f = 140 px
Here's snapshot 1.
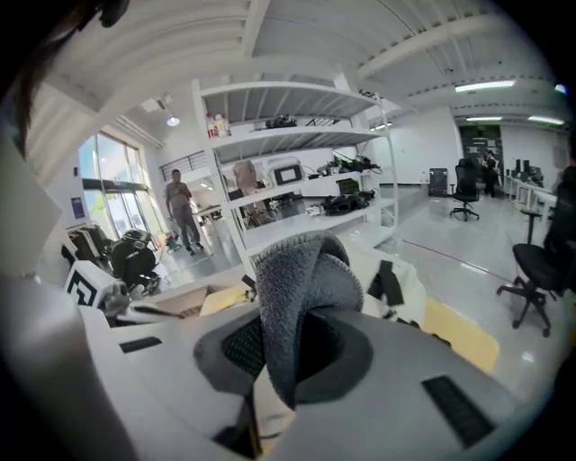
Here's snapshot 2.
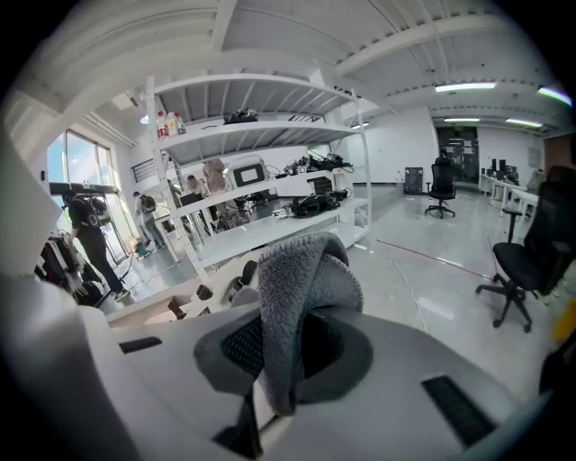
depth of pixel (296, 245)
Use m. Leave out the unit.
0.07
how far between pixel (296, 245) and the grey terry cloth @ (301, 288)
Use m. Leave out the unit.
0.02
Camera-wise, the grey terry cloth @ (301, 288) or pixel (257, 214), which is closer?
grey terry cloth @ (301, 288)
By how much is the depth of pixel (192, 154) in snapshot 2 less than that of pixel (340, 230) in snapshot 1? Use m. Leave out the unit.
1.16
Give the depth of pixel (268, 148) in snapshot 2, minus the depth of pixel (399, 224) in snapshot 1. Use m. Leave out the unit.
-0.66
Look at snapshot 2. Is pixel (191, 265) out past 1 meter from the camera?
yes
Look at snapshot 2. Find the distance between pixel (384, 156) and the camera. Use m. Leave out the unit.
3.70
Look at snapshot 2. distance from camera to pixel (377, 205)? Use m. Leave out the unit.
3.00
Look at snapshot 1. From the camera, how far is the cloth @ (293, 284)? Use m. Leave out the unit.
0.07
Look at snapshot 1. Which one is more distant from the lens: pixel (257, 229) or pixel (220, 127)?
pixel (257, 229)
